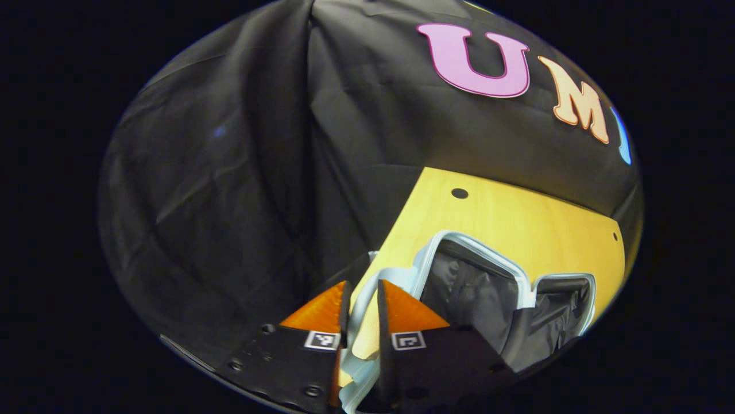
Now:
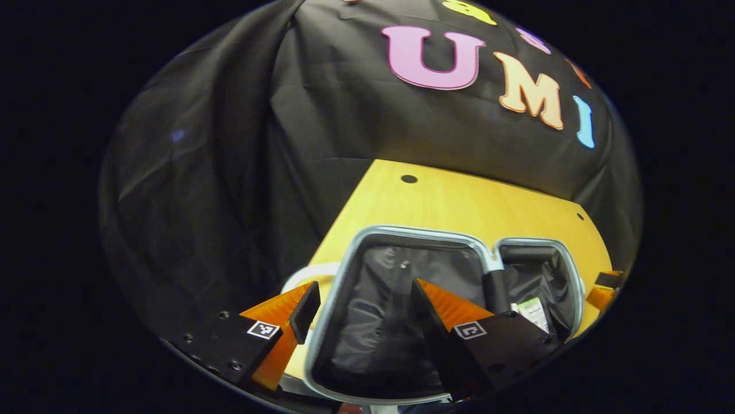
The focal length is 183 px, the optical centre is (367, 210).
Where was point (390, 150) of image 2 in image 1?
[440, 158]
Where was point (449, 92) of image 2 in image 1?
[502, 100]
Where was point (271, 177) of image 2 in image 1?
[319, 184]
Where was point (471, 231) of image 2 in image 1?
[518, 256]
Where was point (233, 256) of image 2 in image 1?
[280, 262]
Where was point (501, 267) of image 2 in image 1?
[533, 303]
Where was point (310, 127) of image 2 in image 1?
[357, 133]
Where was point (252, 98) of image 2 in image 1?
[290, 105]
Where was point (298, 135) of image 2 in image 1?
[345, 142]
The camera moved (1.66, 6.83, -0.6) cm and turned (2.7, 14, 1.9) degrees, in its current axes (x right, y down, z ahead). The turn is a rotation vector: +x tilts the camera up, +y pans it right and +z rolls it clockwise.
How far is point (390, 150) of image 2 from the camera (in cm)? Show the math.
Match in image 1: (440, 158)
Lens distortion: too large to triangulate
Depth by eye: about 61.5 cm
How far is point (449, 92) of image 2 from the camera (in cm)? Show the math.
Match in image 1: (502, 100)
Lens distortion: too large to triangulate
Depth by eye: about 41.3 cm
